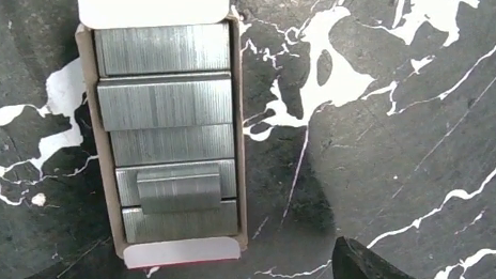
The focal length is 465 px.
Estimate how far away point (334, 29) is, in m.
0.130
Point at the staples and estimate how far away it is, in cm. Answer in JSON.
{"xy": [168, 135], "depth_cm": 13.0}
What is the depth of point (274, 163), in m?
0.146
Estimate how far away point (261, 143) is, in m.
0.142
